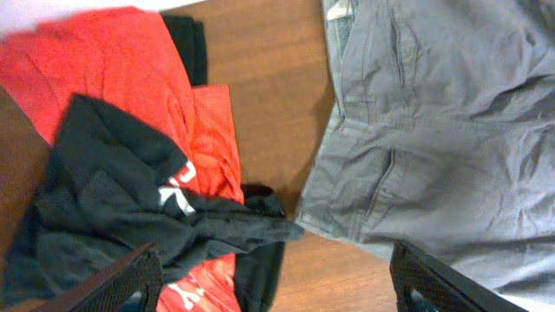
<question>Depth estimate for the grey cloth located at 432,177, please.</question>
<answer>0.428 metres</answer>
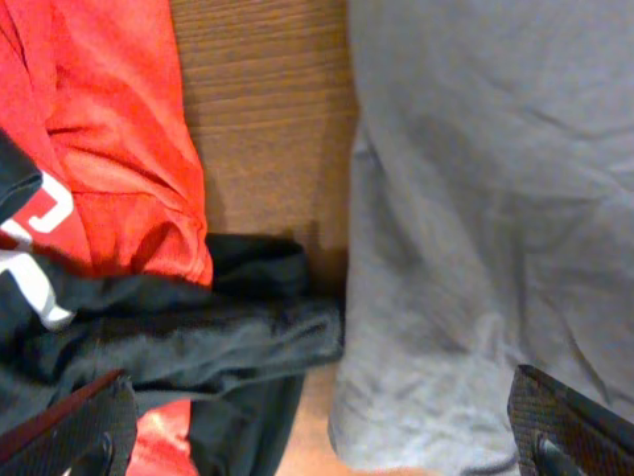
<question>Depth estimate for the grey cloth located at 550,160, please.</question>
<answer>0.239 metres</answer>
